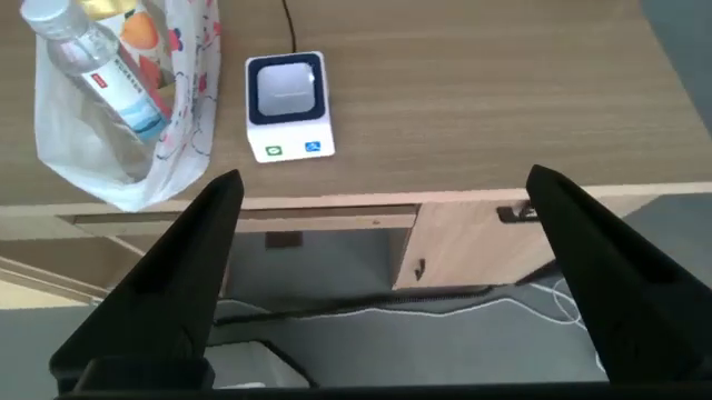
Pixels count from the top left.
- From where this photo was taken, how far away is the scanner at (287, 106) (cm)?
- 40.7 cm
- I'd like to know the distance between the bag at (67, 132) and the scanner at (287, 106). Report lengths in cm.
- 22.5 cm
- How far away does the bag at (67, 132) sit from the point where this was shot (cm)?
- 36.8 cm
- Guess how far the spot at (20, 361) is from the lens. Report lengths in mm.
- 1002 mm
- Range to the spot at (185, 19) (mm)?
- 415 mm
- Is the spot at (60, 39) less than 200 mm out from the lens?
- nope
